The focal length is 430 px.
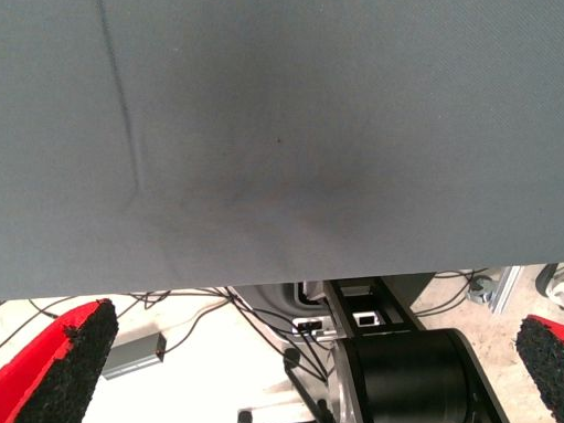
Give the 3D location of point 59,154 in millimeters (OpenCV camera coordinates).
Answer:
(-102, -26, 196)

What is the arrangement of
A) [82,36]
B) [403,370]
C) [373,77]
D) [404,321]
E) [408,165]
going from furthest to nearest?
[404,321] > [403,370] > [408,165] > [373,77] > [82,36]

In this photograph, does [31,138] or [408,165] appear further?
[408,165]

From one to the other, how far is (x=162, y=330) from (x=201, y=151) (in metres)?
1.26

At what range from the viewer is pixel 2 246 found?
0.711 feet

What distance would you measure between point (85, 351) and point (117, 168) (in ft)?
0.45

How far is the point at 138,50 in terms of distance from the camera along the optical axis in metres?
0.18

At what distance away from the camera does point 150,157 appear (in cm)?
20.1

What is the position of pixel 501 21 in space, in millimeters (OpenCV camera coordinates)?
(96, -83, 187)

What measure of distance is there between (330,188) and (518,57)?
104 millimetres

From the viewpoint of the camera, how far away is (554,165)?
0.22m

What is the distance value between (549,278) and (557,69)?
50.49 inches

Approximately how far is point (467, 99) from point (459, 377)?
0.41 meters

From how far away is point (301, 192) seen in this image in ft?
0.72

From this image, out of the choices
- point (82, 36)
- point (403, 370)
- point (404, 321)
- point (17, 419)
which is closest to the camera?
point (17, 419)

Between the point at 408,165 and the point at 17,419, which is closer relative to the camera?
the point at 17,419

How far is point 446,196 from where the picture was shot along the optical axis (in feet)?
0.75

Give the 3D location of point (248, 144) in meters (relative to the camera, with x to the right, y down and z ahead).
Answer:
(-0.016, -0.032, 0.203)

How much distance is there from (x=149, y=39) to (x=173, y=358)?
1.39 meters

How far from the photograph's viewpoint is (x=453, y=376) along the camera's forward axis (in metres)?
0.51

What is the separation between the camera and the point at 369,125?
205mm

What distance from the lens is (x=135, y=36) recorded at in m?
0.17

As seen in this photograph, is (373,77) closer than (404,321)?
Yes
